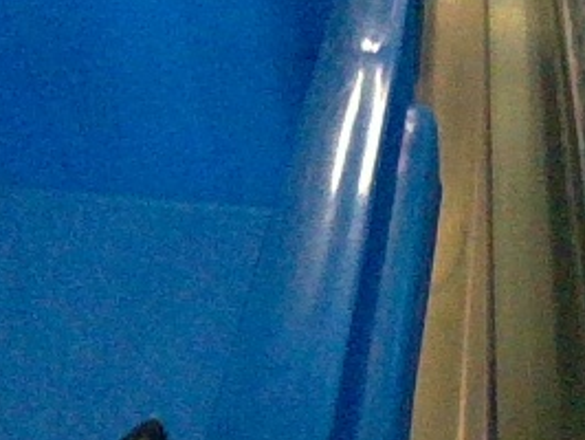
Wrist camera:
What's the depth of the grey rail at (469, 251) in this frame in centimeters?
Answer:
32.6
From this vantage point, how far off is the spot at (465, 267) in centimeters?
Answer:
32.1
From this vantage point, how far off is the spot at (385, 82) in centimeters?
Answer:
15.9
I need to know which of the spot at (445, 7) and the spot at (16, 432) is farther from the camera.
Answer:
spot at (445, 7)
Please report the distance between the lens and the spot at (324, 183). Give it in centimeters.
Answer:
14.0
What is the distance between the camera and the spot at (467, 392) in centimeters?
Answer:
29.1
